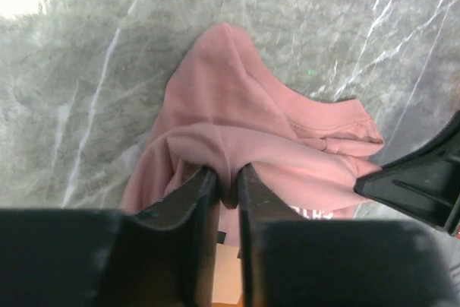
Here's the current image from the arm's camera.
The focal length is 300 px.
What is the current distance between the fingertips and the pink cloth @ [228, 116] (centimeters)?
roughly 3.9 centimeters

